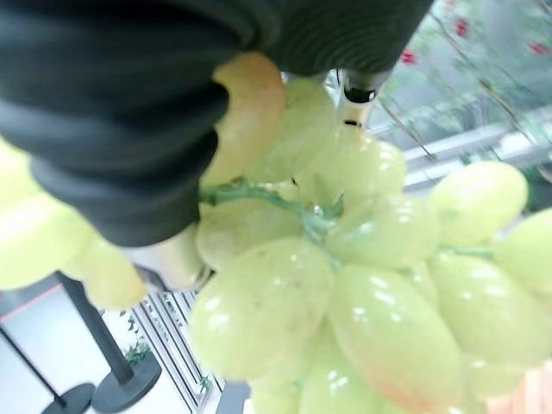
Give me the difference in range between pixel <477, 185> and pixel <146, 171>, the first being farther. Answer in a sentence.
I'd say 4.2 centimeters.
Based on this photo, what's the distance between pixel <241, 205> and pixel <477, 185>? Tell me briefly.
8.2 centimeters
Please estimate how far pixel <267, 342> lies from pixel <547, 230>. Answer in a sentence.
They're about 9.0 centimeters apart.
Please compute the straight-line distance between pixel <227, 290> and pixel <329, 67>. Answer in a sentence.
I get 7.1 centimeters.
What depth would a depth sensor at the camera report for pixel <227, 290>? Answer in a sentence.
Its depth is about 7.2 centimeters.
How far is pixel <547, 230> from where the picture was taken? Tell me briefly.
Roughly 8.1 centimeters from the viewpoint.
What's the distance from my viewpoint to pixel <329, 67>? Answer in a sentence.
The camera is 8.2 centimeters from pixel <329, 67>.
